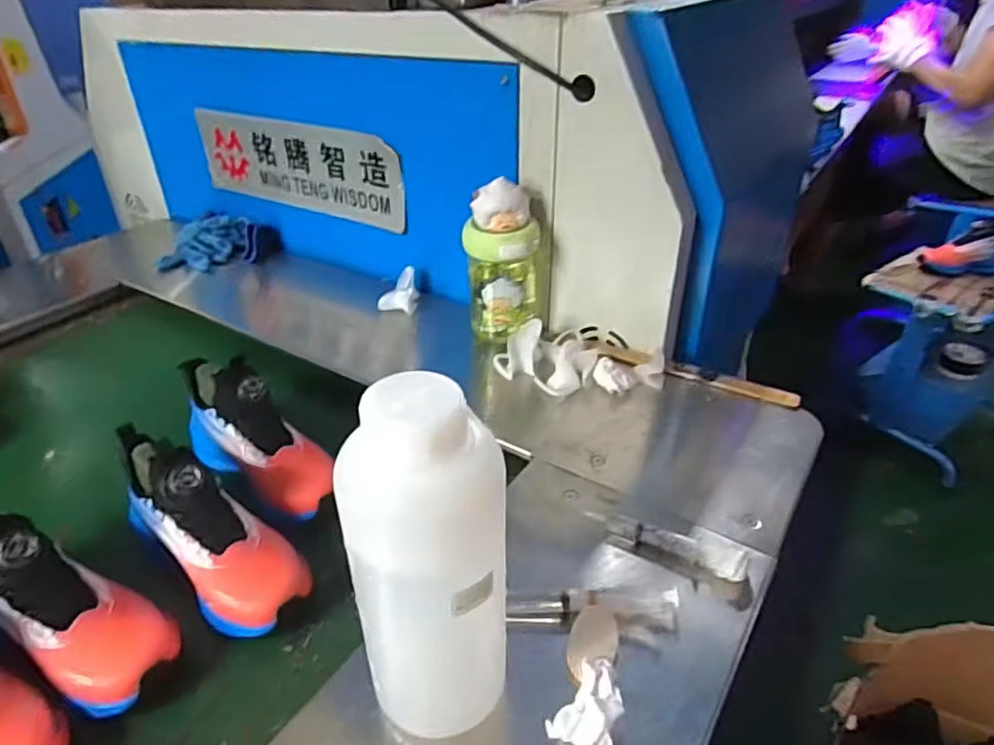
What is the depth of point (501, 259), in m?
0.745
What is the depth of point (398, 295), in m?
0.900
